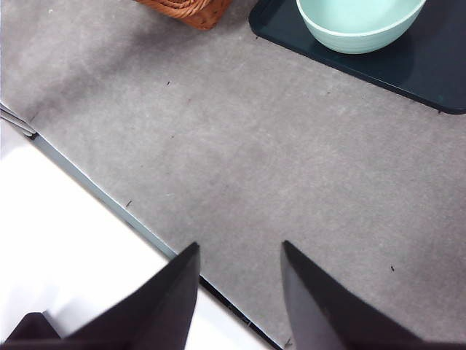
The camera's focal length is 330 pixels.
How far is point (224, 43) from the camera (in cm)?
40.8
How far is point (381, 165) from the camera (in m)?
0.30
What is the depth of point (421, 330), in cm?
25.3
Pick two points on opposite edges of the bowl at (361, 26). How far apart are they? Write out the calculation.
True span ≈ 9.0 cm
Edge pixels: (306, 27), (409, 27)
Span in pixels = 409 - 306 = 103 px
